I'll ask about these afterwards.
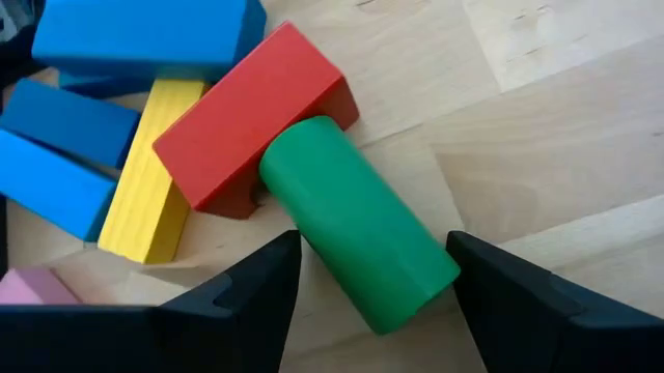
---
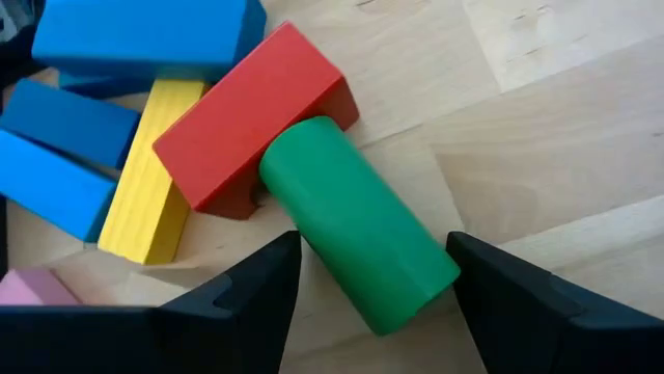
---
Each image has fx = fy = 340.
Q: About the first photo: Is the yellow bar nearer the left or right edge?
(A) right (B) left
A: B
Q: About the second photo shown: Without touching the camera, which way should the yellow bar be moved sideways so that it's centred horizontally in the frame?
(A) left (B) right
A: B
